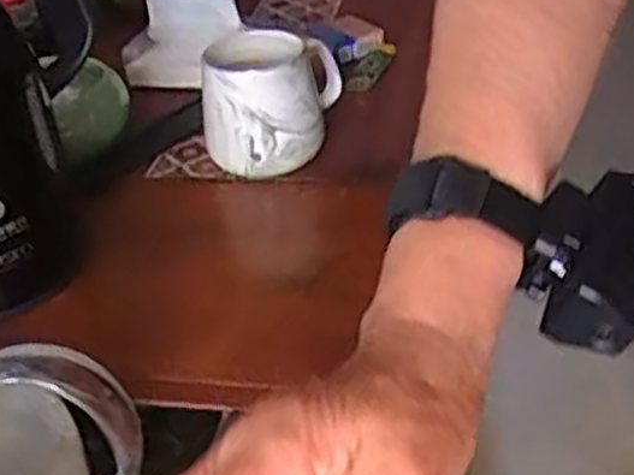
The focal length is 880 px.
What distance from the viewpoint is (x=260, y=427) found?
265 millimetres

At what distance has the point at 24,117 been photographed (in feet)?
1.87

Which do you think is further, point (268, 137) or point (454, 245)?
point (268, 137)

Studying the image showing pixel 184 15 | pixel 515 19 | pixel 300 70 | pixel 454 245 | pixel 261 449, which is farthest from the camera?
pixel 184 15

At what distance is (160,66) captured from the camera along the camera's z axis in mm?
853

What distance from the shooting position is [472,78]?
360 millimetres

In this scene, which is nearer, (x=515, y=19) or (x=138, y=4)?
(x=515, y=19)

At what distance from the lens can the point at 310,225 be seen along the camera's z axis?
684 millimetres

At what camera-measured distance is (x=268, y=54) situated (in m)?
0.67

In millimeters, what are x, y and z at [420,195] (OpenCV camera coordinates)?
(40, -16, 340)

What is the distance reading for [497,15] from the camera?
0.37m

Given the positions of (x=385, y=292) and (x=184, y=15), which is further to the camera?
(x=184, y=15)

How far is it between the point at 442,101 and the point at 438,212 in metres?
0.06

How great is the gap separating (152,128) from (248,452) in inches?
21.45

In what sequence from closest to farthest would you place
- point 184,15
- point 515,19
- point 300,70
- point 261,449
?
point 261,449 < point 515,19 < point 300,70 < point 184,15

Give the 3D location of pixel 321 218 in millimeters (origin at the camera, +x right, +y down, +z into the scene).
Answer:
(4, -15, 686)

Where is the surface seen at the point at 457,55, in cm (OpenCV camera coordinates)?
(6.0, -7.7, 37.1)

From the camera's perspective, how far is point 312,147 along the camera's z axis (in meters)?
0.69

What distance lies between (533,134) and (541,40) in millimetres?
44

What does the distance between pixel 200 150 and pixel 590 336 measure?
0.47m

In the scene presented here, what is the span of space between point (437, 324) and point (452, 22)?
14.8 centimetres

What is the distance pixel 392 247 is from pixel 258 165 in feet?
1.10

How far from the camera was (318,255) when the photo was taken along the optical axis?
647 millimetres
